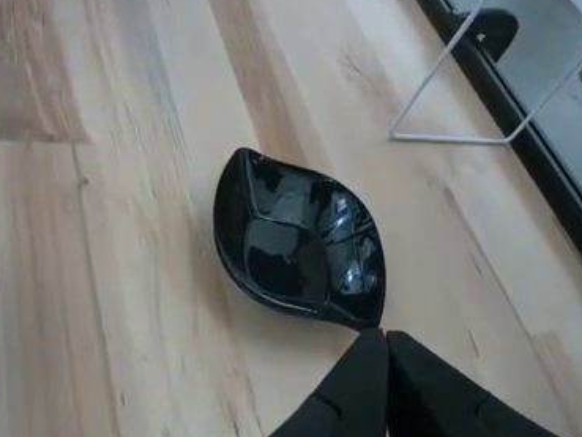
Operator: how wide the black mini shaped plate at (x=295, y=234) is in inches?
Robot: Around 3.3 inches across.
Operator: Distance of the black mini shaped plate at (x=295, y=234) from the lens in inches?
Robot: The black mini shaped plate at (x=295, y=234) sits about 9.7 inches away.
